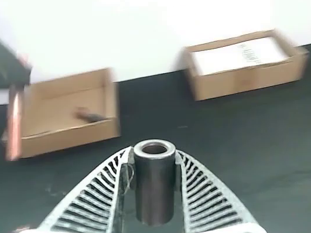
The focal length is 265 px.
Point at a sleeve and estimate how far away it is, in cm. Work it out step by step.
Position in the image: (154, 185)
Edge pixels: (155, 139), (155, 225)
Span in pixels = 225 - 139 = 86 px
Actual span ≈ 4.3 cm
Depth = focal length × actual span / span in pixels = 265 × 4.3 / 86 = 13.2 cm
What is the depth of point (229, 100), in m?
0.483
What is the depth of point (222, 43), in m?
0.560
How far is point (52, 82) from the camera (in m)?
0.537
